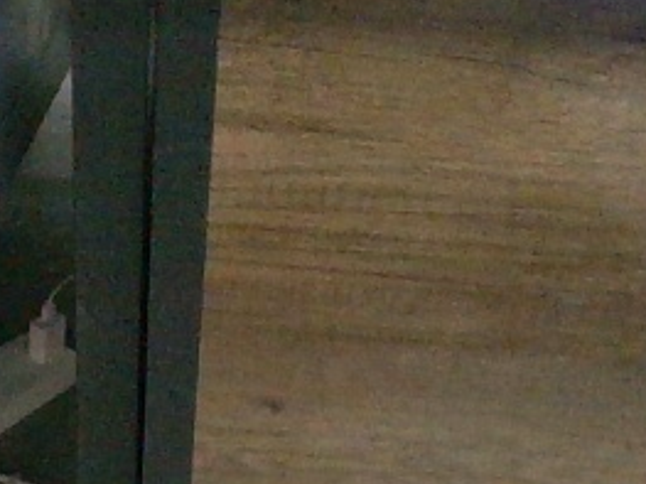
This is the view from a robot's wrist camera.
**Question:** So how far away from us is pixel <630, 3> in this picture? Answer in a sentence.
**Answer:** The estimated depth of pixel <630, 3> from the camera is 18.4 inches.

**Question:** Which sits in front relative to the camera, pixel <148, 77> or pixel <229, 431>? Answer in a sentence.
**Answer:** Looking at pixel <148, 77> and pixel <229, 431>, the camera sits closer to pixel <148, 77>.

**Question:** If I'm looking through this camera, how far away is pixel <374, 210>? Answer in a sentence.
**Answer:** The z-distance from the camera to pixel <374, 210> is 20.0 inches.

